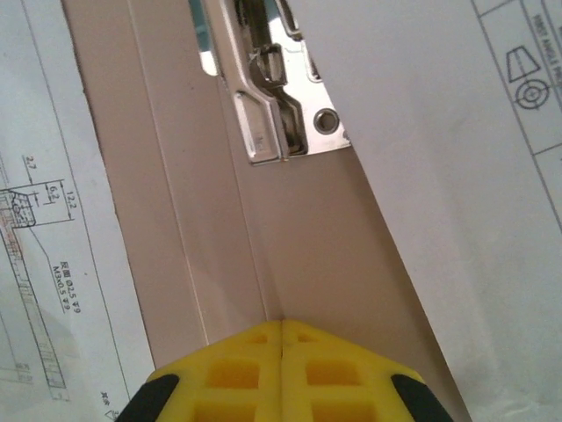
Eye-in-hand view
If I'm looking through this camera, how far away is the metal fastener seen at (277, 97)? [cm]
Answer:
8.0cm.
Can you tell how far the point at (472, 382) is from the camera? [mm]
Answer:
Looks like 82mm.
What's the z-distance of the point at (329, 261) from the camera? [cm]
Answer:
Around 8.6cm.
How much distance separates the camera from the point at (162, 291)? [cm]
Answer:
Its depth is about 10.3cm.
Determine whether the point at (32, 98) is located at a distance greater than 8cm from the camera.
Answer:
Yep.
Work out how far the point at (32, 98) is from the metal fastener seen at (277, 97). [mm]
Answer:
Somewhere around 76mm.
